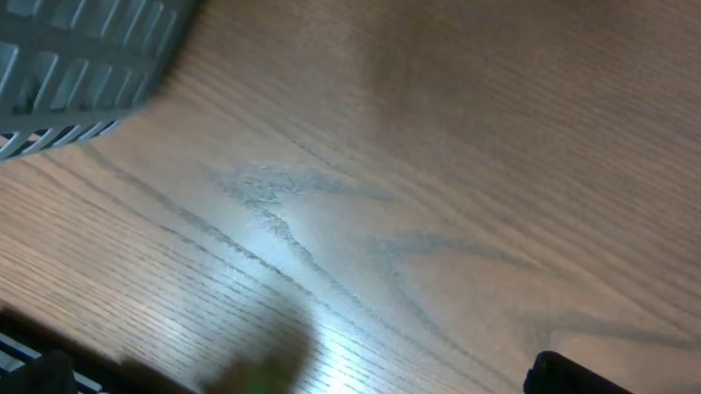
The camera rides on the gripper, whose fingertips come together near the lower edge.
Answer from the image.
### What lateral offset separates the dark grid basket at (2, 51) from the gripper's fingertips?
9.7 centimeters to the left or so.

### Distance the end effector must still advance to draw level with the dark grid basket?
9.2 centimeters in the pointing direction.

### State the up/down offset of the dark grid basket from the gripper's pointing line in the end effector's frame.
5.3 centimeters up in the tool frame.

